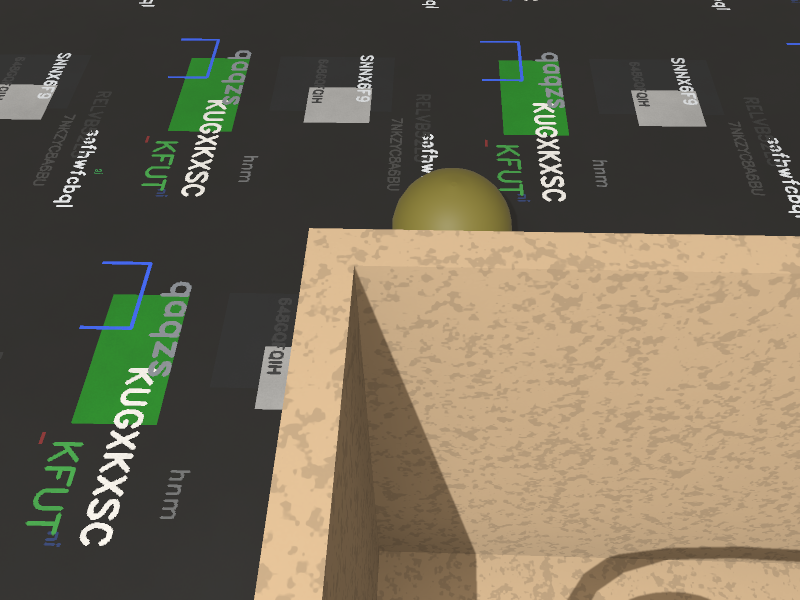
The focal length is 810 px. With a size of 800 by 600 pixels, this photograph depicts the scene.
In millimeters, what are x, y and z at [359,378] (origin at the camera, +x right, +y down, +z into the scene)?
(-10, 20, 205)

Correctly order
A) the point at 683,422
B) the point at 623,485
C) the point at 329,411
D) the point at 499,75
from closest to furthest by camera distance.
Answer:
the point at 329,411, the point at 683,422, the point at 623,485, the point at 499,75

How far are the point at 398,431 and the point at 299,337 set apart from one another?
80 mm

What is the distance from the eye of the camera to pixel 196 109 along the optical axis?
19.38 inches

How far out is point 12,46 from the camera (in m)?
0.537

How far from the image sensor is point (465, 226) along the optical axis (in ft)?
1.178

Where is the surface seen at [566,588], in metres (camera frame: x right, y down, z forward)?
(0.062, 0.108, 0.304)

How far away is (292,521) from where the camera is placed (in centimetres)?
14.6

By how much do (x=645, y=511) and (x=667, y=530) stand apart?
0.74 inches

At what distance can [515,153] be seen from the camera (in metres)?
0.463

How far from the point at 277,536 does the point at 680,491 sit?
0.549 feet

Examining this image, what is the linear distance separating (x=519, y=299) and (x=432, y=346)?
0.028 meters

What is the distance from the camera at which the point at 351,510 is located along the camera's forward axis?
7.49 inches

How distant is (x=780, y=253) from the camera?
18.5 cm

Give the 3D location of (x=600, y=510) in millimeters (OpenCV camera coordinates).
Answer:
(69, 72, 279)

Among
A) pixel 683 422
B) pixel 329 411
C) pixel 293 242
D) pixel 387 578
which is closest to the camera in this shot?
pixel 329 411

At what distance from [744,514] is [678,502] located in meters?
0.025

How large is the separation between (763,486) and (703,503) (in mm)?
20

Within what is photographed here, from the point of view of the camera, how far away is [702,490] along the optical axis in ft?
0.869

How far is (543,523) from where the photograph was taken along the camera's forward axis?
0.289 meters

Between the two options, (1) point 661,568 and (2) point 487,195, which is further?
(2) point 487,195

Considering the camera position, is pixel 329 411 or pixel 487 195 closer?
pixel 329 411

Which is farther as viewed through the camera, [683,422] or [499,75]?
[499,75]
